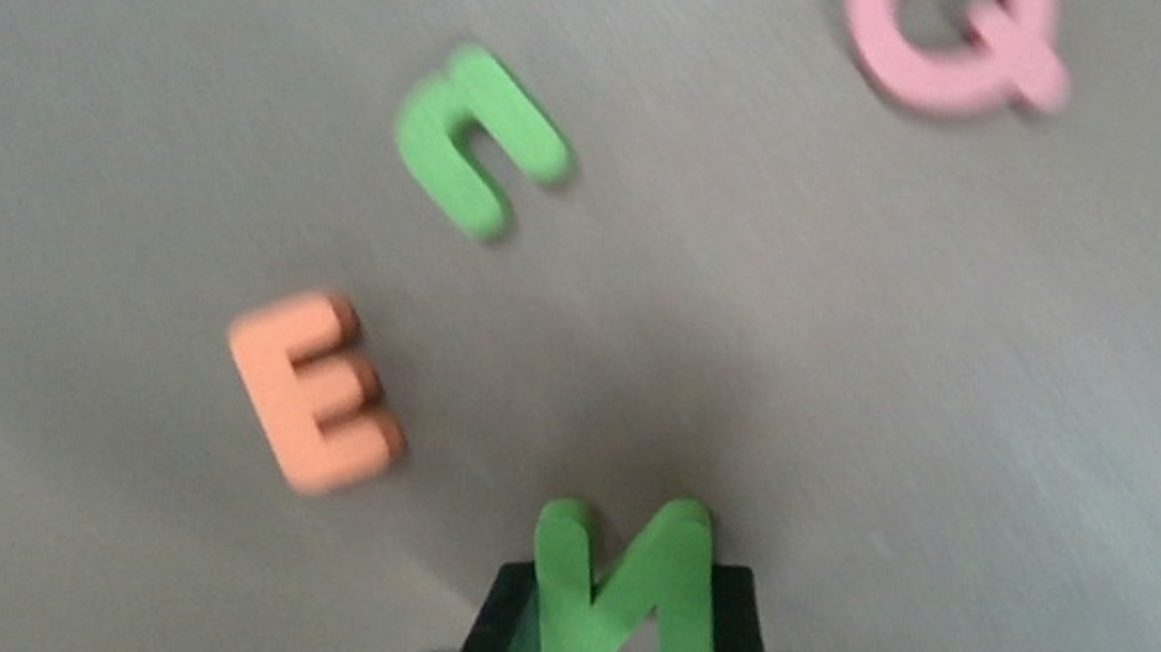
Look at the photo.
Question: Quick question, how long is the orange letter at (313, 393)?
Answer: 3.4 centimeters.

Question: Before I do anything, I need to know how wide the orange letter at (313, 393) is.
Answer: 2.1 centimeters.

